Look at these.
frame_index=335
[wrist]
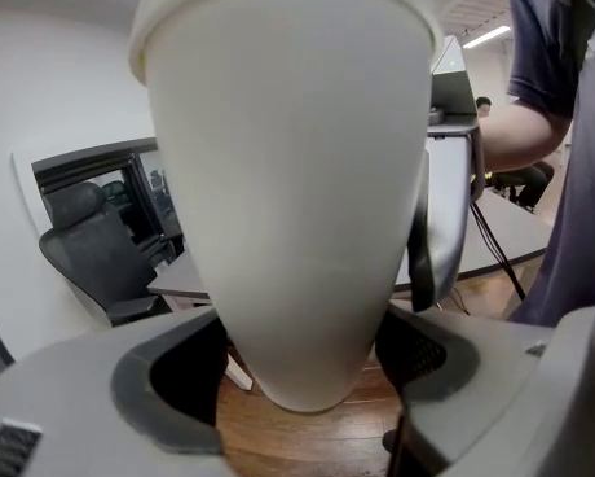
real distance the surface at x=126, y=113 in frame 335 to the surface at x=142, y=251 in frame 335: 115 centimetres.
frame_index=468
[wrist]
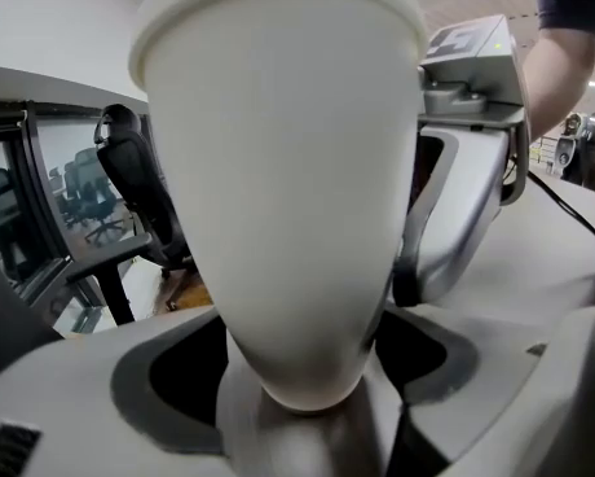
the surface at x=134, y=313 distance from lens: 93 centimetres.
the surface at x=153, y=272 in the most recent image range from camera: 119 centimetres.
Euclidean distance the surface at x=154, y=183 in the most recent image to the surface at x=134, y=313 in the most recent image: 78 centimetres.
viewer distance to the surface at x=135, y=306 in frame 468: 97 centimetres.
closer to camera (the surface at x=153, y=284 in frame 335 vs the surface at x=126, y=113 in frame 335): The surface at x=153, y=284 in frame 335.
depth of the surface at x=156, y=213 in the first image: 159 centimetres.
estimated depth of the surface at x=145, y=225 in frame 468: 83 centimetres.
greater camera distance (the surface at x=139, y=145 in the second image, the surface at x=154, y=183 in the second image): The surface at x=154, y=183 in the second image.
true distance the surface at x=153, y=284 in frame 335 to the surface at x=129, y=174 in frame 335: 147 centimetres.
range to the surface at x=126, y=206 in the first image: 135 centimetres.
